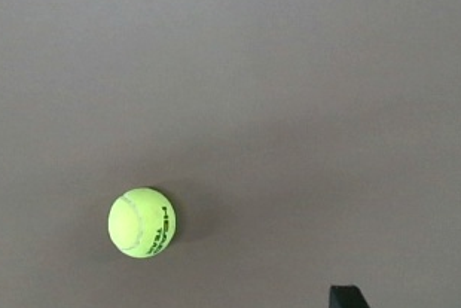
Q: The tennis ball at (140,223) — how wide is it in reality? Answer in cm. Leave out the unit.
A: 6.7
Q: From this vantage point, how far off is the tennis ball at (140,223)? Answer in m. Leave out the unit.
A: 0.544
